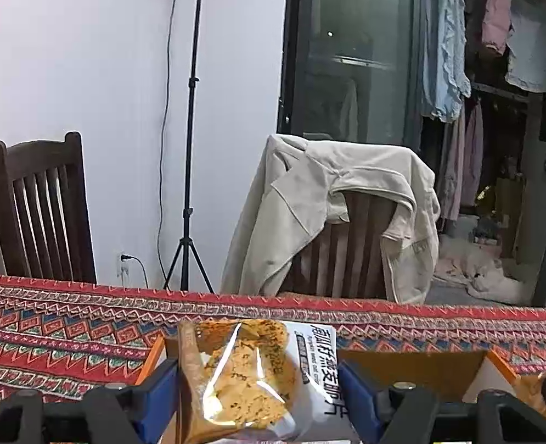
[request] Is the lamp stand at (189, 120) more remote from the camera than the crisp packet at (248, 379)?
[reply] Yes.
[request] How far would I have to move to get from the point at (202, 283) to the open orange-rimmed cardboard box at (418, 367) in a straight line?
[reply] 61.9 in.
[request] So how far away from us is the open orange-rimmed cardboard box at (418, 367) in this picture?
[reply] 14.0 in.
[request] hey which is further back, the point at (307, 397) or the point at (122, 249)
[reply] The point at (122, 249).
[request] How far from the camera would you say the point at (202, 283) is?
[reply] 72.9 in.
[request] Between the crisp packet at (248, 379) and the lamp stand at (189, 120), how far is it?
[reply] 65.0 in.
